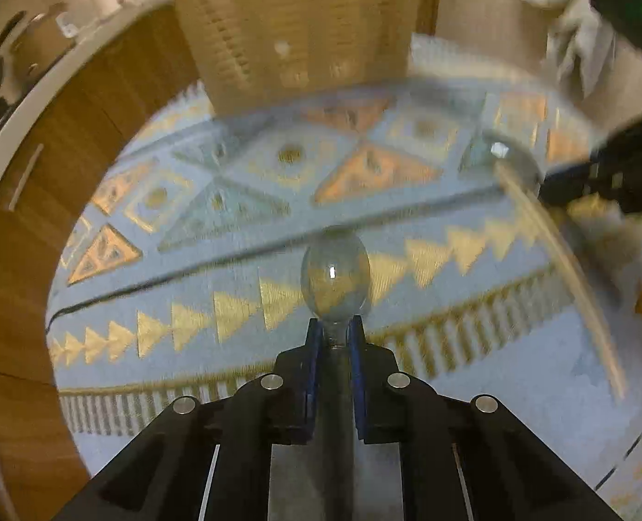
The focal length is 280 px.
proximity winner the spoon near (336,275) vs the spot at pixel (464,163): The spoon near (336,275)
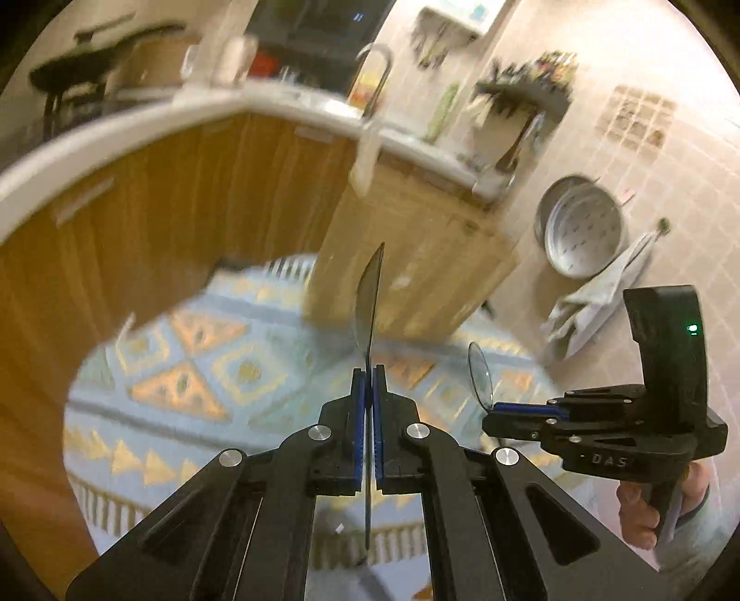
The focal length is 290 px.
proximity winner the patterned tablecloth near (208,370) vs the spot at pixel (558,134): The patterned tablecloth near (208,370)
